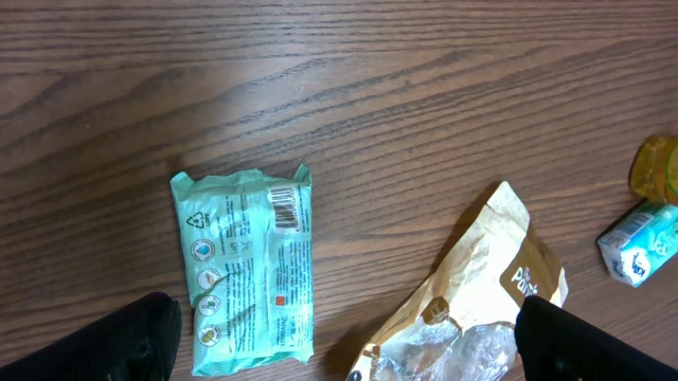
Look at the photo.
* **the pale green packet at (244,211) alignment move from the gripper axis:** 5 cm left, then 2 cm down
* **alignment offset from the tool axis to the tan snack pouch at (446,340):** 8 cm right, then 14 cm down
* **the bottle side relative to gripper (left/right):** right
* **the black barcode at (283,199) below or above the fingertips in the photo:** above
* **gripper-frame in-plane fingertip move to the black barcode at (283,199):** 3 cm left, then 2 cm down
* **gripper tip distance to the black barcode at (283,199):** 11 cm
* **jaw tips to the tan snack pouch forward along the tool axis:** 11 cm
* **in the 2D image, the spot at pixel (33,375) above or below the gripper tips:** below
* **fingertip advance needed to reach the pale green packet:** 10 cm
